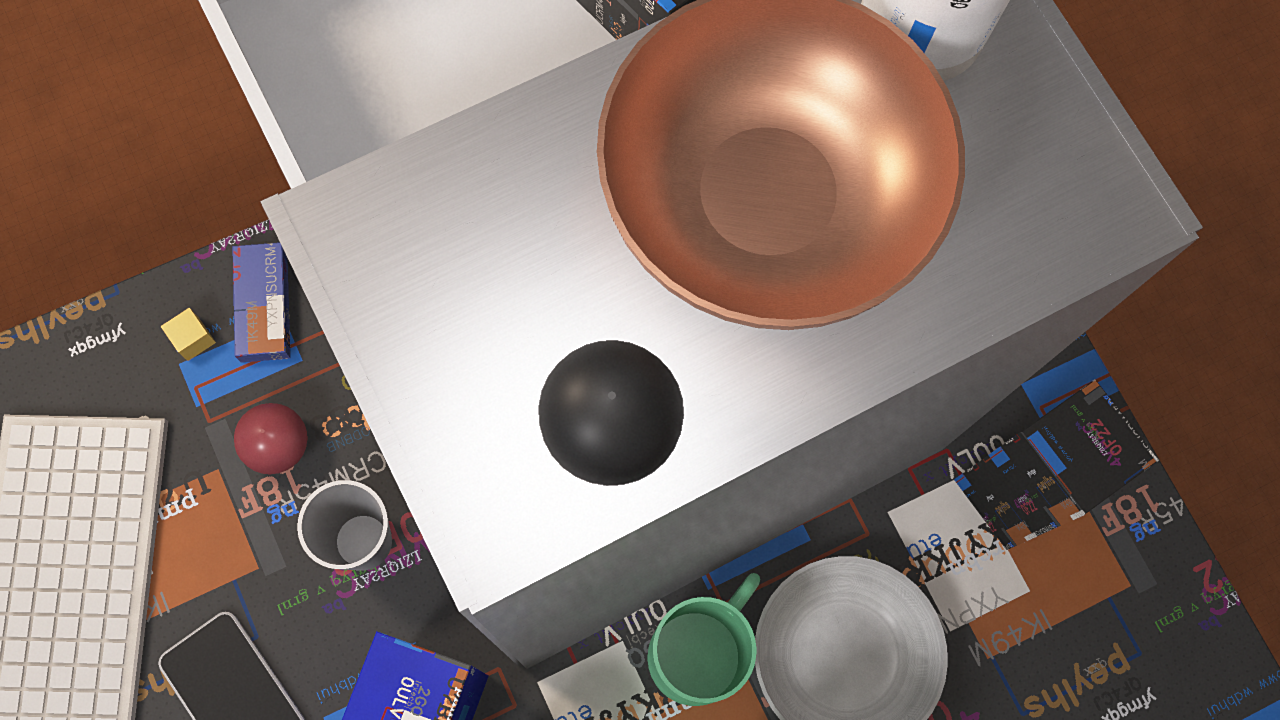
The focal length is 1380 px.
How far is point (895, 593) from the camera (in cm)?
110.5
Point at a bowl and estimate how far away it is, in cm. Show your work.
Position in the image: (850, 645)
Edges: (755, 638), (944, 638)
Span in pixels = 944 − 755 = 189 px
Real span ≈ 14.8 cm
Depth = focal length × real span ÷ span in pixels = 1380 × 14.8 ÷ 189 = 108.1 cm
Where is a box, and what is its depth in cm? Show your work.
Position in the image: (261, 302)
Edges: (259, 244), (262, 360)
Span in pixels = √((262 − 259)² + (360 − 244)²) = 116 px
Real span ≈ 10.0 cm
Depth = focal length × real span ÷ span in pixels = 1380 × 10.0 ÷ 116 = 119.0 cm
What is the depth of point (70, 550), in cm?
109.6
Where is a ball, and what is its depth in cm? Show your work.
Position in the image: (611, 413)
Edges: (538, 413), (683, 413)
Span in pixels = 683 − 538 = 145 px
Real span ≈ 6.1 cm
Depth = focal length × real span ÷ span in pixels = 1380 × 6.1 ÷ 145 = 58.1 cm
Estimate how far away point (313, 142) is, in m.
0.769
